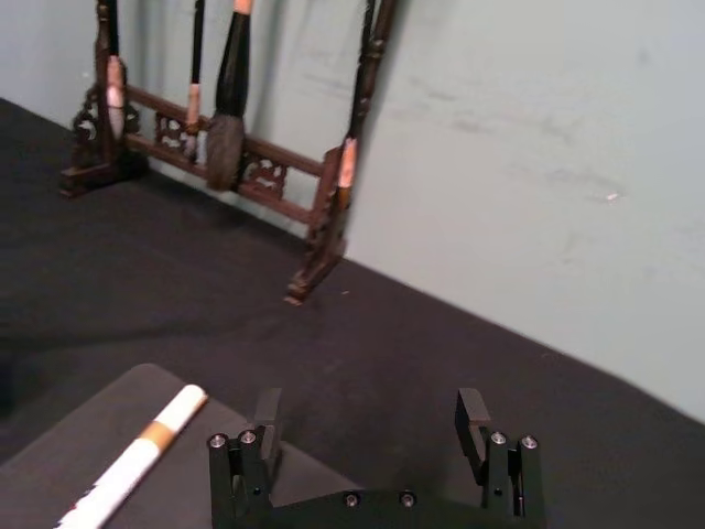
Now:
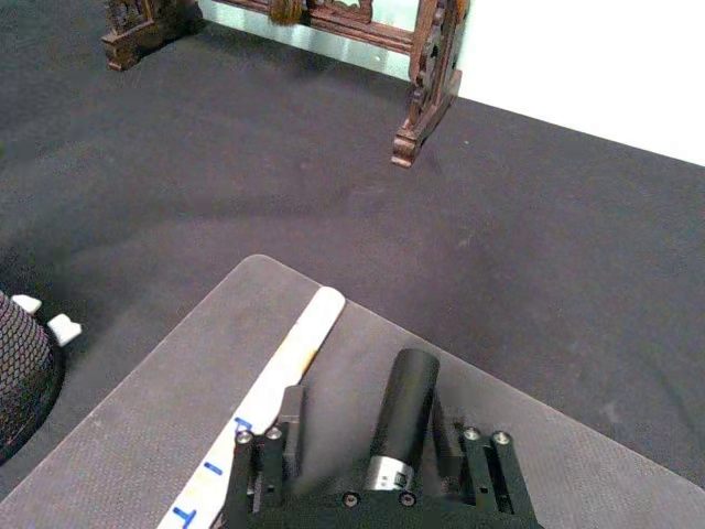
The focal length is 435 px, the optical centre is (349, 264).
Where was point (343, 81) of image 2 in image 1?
[257, 233]
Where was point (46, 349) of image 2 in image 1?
out of view
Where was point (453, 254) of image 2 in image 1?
[321, 377]
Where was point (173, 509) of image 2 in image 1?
out of view
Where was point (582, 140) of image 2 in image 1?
[431, 300]
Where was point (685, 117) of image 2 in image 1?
[495, 293]
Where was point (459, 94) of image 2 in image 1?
[344, 256]
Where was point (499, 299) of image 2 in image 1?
[351, 414]
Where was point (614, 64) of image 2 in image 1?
[448, 251]
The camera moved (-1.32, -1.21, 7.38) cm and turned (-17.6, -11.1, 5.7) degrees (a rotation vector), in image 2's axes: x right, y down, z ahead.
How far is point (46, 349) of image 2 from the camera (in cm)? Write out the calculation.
In image 1: out of view, so can't triangulate
Depth: about 18.5 cm
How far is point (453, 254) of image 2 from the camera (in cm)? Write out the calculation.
In image 1: (321, 377)
Lens distortion: small
Without the rotation = (321, 377) rotated by (17.6, 11.1, -5.7) degrees = (410, 239)
Parallax in x = 410 - 453 = -43 px
Pixels from centre = 410 - 349 = 61 px
Depth = (focal length * move right - pixels from centre * move ahead) / parallax = (435 * (-1.32) - 61 * 7.38) / (-43) = (-574.2 - 450.18) / (-43) = -1024.38 / (-43) = 23.8 cm
